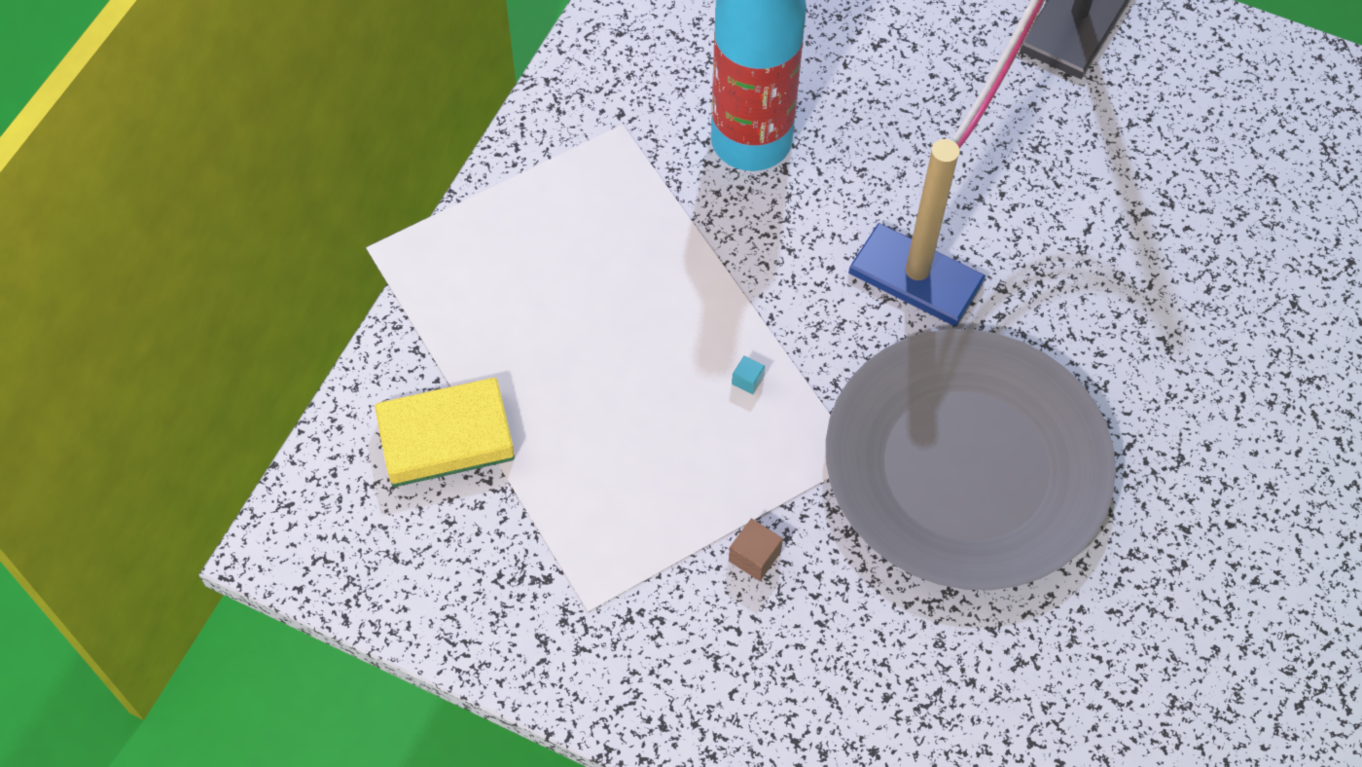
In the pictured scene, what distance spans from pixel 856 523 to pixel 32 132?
0.743m

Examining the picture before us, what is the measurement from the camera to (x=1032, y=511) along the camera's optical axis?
148.3cm

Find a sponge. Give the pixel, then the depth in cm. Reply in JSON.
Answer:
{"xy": [444, 432], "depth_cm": 148.7}

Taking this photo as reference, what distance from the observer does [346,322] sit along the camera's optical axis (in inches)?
88.20

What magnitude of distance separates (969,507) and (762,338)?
0.764 ft

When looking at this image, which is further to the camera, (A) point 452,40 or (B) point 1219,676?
(A) point 452,40

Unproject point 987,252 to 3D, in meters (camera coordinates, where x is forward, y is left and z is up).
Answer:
(1.608, -0.274, 0.117)

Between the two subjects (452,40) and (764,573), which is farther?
(452,40)

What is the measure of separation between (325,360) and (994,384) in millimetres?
988

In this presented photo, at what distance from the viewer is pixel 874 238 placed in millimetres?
1596

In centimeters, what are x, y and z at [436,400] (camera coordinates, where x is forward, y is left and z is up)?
(150.1, 20.4, -1.4)

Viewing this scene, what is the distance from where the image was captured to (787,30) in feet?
4.871

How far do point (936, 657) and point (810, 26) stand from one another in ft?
2.095

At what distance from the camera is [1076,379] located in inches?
59.85

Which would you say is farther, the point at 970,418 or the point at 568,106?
the point at 568,106

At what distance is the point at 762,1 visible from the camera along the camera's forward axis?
1461mm

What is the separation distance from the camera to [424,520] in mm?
1482

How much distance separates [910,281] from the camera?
1576 mm
